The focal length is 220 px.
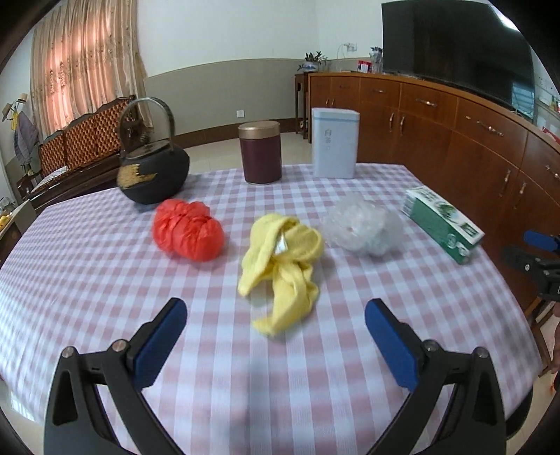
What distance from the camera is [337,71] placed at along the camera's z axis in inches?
66.07

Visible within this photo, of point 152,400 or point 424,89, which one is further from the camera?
point 424,89

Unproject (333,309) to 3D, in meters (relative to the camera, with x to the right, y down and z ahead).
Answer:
(0.053, 0.063, 0.178)

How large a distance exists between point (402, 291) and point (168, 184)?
371 millimetres

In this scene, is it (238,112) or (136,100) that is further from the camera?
(238,112)

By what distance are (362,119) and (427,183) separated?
665 millimetres

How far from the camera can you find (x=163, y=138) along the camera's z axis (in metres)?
2.028

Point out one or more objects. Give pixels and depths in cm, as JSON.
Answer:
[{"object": "wadded red plastic bag", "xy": [187, 231], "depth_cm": 21.0}, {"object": "checked tablecloth", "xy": [105, 280], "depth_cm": 20.9}, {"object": "crumpled yellow cloth", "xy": [284, 266], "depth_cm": 18.7}]

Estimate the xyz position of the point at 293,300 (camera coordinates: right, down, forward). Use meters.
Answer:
(0.015, 0.047, 0.161)

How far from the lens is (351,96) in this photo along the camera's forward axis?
1.223m

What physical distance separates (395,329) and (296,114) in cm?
264.1

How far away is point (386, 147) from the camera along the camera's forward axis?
1112 millimetres

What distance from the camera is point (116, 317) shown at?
17.1cm

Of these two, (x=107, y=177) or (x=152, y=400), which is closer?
(x=152, y=400)

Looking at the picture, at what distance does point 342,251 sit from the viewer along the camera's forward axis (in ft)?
0.763

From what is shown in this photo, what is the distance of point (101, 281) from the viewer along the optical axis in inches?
8.15

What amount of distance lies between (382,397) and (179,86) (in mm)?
2617

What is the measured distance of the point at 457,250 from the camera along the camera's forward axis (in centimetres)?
19.6
